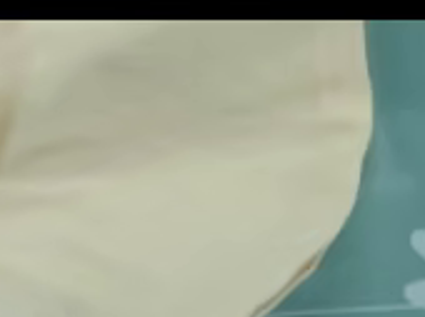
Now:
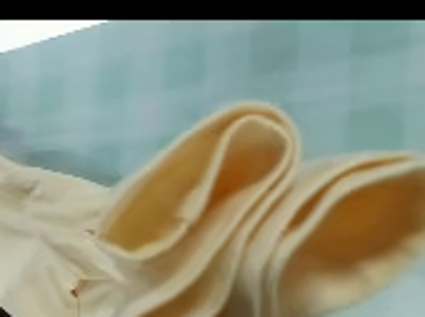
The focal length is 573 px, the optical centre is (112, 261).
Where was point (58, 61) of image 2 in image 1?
out of view
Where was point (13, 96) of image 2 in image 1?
out of view
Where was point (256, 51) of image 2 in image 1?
out of view
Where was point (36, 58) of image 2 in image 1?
out of view
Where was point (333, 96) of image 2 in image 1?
out of view
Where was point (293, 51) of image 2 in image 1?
out of view
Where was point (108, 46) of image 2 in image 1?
out of view
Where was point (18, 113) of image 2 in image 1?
out of view
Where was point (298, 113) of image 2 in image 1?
out of view
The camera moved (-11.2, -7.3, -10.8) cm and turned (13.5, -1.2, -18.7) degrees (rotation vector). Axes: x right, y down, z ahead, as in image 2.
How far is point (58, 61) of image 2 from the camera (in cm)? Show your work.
In image 1: out of view, so can't triangulate
Depth: about 56.2 cm
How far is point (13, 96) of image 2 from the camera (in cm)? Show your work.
In image 1: out of view, so can't triangulate
Depth: about 59.5 cm
